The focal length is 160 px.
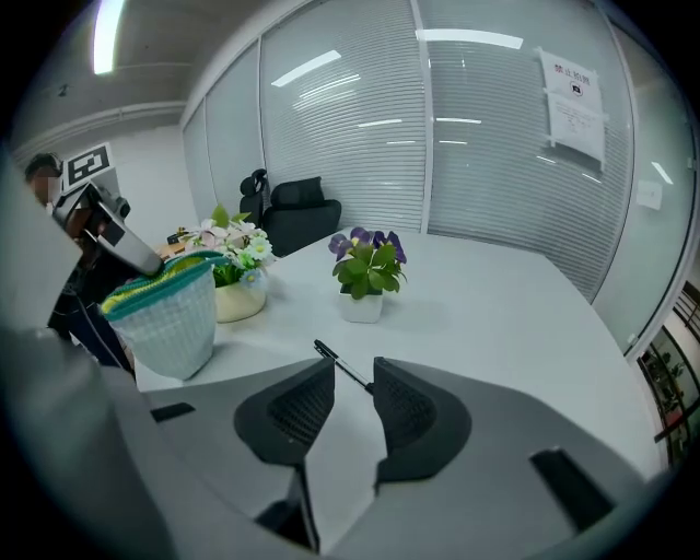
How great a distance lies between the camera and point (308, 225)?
2.827 ft

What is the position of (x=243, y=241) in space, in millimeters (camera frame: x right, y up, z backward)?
(-197, 66, -262)

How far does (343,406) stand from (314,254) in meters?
0.49

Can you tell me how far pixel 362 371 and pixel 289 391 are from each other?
0.17 metres

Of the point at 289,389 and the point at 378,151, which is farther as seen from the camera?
the point at 378,151

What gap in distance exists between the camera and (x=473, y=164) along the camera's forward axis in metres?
0.53

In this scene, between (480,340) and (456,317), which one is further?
(456,317)

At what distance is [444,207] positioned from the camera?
670mm

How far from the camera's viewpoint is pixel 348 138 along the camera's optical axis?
2.282ft

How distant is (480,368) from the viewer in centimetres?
18.1

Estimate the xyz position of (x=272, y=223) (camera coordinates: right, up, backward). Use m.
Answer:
(-0.496, 0.337, -0.938)

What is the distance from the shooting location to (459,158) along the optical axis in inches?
21.29

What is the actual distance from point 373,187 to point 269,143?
0.84 metres

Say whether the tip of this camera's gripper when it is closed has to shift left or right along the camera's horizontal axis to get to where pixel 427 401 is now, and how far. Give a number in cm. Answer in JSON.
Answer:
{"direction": "right", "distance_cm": 3.9}

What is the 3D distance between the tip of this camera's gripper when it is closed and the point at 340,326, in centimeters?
17.3

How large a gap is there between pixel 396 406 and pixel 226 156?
202.2 centimetres

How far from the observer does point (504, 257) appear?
480 millimetres

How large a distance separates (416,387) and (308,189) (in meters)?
0.96

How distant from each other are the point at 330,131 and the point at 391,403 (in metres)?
1.07

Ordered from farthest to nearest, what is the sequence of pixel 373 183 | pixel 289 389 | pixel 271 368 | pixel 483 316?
pixel 373 183 > pixel 483 316 > pixel 271 368 > pixel 289 389

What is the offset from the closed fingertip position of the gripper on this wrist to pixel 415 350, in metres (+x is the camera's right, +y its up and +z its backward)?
(0.098, -0.054, -0.117)

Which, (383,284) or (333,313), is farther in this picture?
(333,313)

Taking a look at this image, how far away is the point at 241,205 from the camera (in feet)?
3.56

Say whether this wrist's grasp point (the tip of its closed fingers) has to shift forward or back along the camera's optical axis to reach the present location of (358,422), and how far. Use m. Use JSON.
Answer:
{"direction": "forward", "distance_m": 0.040}

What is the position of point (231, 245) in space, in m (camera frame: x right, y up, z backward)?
(-0.205, 0.055, -0.239)

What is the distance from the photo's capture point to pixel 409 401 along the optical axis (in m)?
0.07

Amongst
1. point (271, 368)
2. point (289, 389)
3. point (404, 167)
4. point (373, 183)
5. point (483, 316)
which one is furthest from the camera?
point (373, 183)
